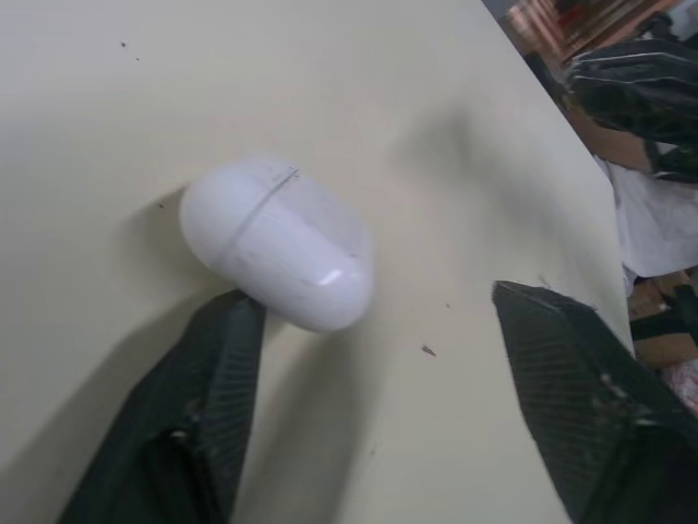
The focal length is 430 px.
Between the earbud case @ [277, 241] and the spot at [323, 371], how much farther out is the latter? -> 4.0 centimeters
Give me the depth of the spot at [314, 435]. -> 11.5 centimeters
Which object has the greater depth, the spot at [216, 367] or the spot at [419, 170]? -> the spot at [419, 170]
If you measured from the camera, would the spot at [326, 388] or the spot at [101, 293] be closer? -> the spot at [101, 293]
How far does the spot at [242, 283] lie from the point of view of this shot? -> 8.9 centimeters
